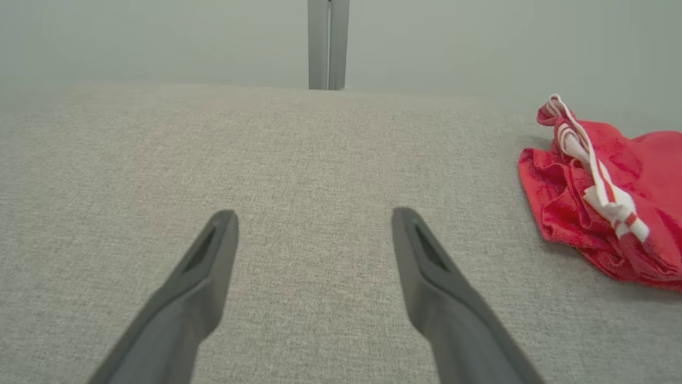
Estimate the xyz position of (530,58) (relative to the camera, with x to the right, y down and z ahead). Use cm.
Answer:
(33.5, -23.8, 72.1)

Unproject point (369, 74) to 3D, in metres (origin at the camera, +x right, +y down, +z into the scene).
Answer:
(0.053, -0.226, 0.756)

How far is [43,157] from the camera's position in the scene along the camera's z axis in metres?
0.291

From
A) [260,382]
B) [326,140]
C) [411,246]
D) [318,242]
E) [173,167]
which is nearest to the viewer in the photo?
[411,246]

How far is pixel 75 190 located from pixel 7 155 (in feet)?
0.330

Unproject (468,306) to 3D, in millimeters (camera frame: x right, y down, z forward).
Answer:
(24, 22, 76)

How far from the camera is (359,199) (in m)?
0.270

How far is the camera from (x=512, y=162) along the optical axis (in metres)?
0.322

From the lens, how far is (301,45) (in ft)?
2.361

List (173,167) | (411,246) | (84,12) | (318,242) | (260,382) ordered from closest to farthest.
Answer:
(411,246) < (260,382) < (318,242) < (173,167) < (84,12)

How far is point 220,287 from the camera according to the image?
0.281 feet

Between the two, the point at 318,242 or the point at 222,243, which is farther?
the point at 318,242

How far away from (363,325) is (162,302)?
0.454 ft

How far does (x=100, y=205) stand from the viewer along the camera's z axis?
24.9cm

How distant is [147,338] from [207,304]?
0.015 metres

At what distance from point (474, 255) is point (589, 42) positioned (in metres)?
0.650

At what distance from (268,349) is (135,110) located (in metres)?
0.300

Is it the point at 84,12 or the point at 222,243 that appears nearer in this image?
the point at 222,243

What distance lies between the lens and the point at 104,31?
71.0cm

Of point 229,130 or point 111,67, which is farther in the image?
point 111,67

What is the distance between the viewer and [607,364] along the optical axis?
19.2 cm

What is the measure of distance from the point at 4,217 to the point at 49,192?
0.106 feet

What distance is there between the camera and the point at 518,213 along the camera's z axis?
270 mm
